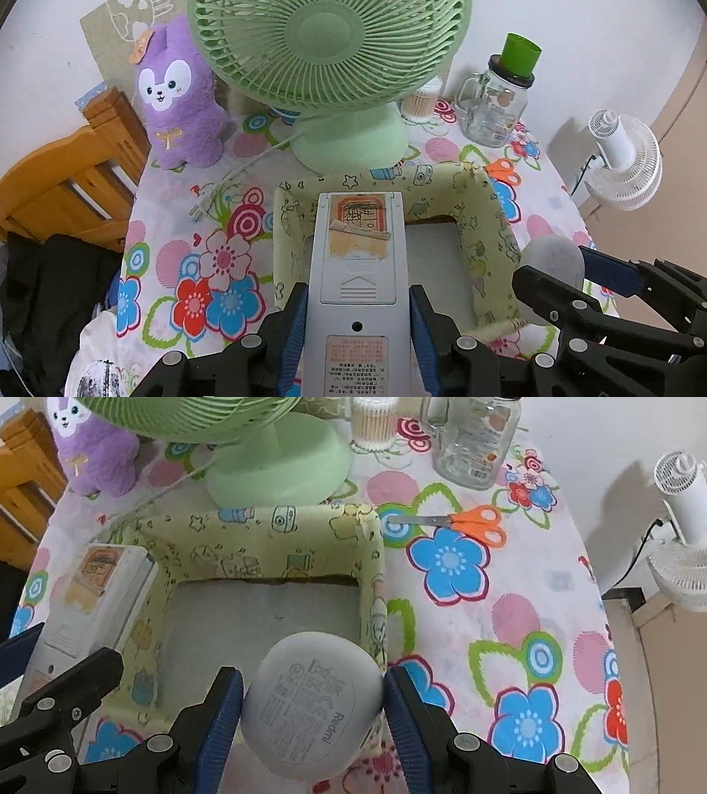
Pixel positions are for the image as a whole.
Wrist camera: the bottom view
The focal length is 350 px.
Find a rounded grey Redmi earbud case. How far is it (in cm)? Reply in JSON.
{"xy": [311, 712], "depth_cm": 10.7}
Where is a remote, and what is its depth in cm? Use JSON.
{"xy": [100, 596], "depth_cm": 13.6}
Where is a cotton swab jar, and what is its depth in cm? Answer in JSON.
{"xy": [375, 415], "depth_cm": 35.1}
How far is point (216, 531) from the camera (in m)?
0.251
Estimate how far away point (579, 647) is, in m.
0.262
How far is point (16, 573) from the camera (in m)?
0.685
